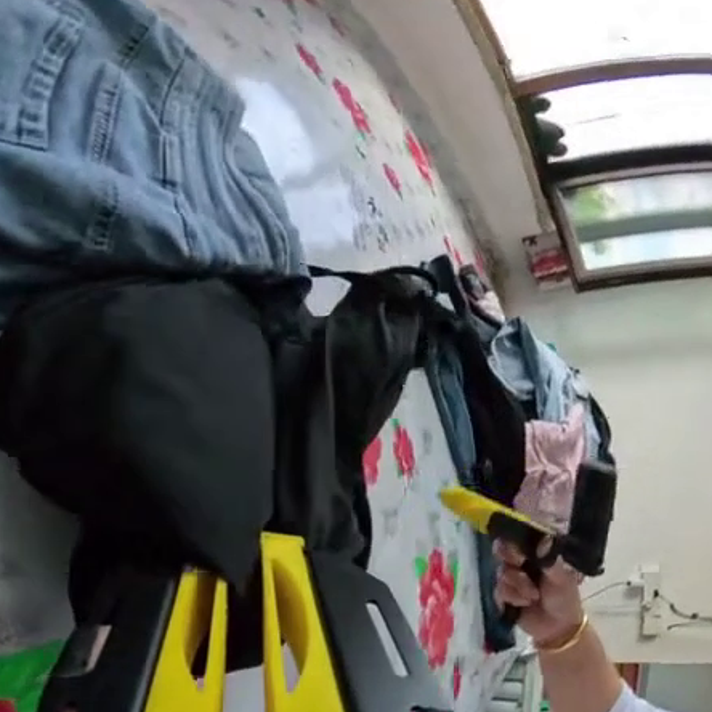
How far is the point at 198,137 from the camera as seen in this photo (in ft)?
0.948

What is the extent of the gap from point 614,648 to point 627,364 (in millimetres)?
1270

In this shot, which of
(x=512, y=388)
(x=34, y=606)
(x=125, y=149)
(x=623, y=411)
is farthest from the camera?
(x=623, y=411)

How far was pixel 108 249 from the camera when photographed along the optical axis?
0.196m

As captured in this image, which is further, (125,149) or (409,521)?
(409,521)

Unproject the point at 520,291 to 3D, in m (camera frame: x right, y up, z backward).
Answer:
(0.837, 0.369, -2.352)

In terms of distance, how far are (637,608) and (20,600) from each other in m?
2.258

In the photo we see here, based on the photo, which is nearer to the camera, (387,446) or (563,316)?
(387,446)

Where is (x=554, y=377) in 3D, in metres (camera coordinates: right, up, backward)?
(0.451, -0.023, -1.020)

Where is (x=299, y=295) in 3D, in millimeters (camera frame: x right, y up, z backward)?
(-38, 43, -324)

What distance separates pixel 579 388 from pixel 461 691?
2.475ft

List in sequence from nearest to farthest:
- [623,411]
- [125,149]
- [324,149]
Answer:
[125,149], [324,149], [623,411]

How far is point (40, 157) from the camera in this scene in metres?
0.164

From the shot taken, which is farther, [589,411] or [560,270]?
[560,270]

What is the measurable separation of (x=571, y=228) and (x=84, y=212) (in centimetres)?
222.3

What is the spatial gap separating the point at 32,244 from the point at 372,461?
40.1 centimetres

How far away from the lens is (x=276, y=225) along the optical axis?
0.960ft

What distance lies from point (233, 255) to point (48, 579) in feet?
0.640

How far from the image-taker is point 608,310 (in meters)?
2.126

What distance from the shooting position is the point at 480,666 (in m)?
0.780

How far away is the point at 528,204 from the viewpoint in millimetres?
1978

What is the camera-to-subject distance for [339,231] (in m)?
0.595

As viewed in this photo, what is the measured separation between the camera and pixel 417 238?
0.978m
